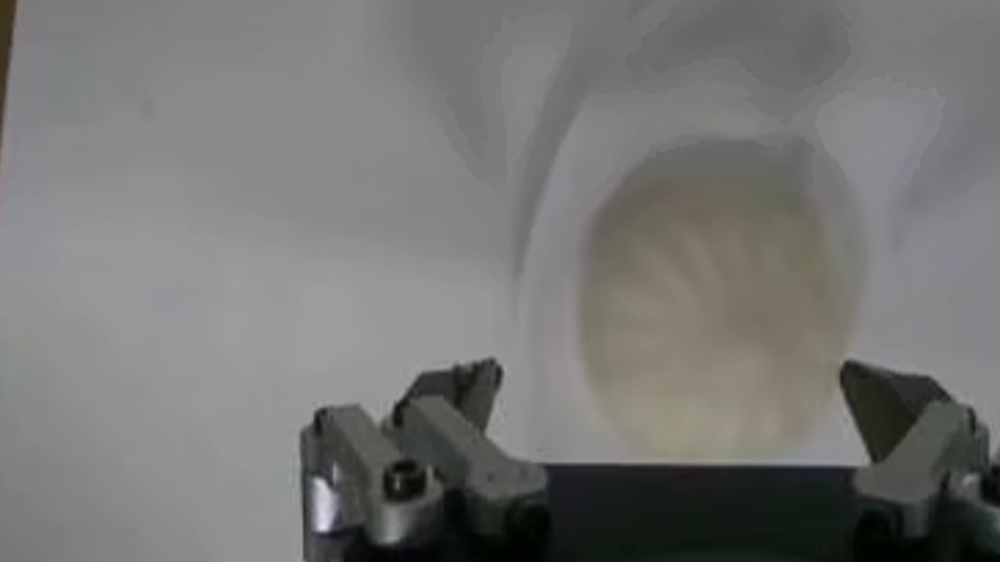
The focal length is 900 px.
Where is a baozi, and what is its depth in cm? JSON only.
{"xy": [725, 296], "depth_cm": 28.8}
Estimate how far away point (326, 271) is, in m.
0.293
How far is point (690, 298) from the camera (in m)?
0.287
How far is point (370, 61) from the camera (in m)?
0.291
